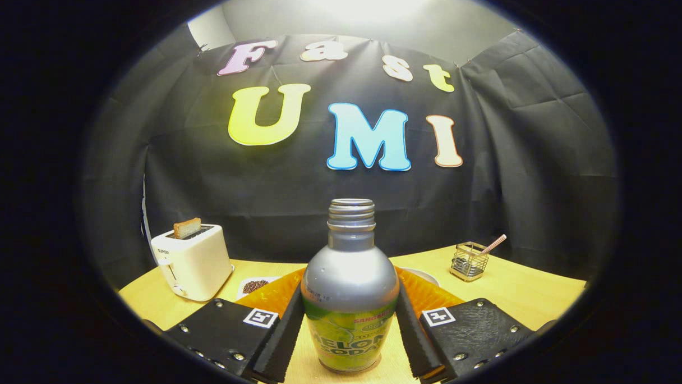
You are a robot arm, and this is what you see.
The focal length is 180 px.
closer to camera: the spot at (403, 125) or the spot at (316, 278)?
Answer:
The spot at (316, 278).
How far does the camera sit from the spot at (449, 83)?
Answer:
30.9 inches.
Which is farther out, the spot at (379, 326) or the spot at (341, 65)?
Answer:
The spot at (341, 65).
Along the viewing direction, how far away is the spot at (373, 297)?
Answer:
3.2 inches.
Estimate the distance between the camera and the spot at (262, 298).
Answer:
3.4 inches.
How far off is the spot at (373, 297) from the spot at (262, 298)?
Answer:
2.6 inches.
